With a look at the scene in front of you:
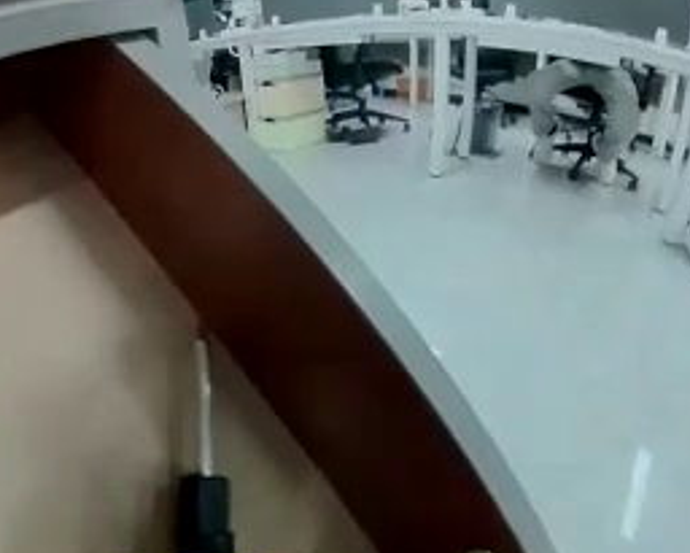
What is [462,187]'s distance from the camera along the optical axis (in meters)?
2.208

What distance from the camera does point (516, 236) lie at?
1739mm

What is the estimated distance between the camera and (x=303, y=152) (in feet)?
9.120

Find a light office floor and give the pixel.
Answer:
(623, 408)

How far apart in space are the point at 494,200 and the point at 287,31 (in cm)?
144.7

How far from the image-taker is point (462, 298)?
4.316ft

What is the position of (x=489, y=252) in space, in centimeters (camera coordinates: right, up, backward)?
(52.8, 9.6, -159.2)

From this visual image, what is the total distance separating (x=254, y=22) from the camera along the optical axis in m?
2.419

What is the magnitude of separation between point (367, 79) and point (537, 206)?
1.597 metres

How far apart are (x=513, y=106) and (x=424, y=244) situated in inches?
141.54

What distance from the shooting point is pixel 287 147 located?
2.846 metres

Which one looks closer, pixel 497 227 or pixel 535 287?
pixel 535 287

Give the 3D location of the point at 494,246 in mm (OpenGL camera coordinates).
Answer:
(565, 119, -1641)

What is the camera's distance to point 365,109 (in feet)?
10.724

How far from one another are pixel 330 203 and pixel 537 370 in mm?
1203

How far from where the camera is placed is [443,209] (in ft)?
6.363
